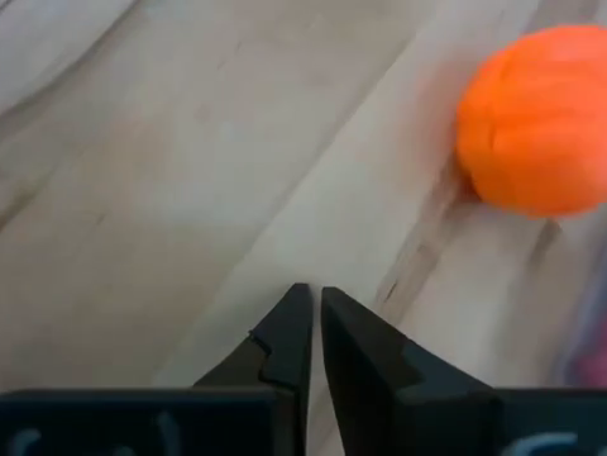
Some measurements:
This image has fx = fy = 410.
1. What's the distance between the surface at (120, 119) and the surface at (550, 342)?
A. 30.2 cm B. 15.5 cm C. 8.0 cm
B.
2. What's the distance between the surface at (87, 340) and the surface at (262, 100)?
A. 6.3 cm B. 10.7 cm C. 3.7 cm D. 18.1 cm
A.
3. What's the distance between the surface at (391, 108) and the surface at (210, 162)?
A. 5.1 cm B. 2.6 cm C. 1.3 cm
A.
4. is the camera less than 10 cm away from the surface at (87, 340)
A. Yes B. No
A.
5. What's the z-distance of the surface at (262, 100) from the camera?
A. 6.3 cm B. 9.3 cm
B.
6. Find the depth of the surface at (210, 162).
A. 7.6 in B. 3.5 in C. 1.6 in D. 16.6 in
B.
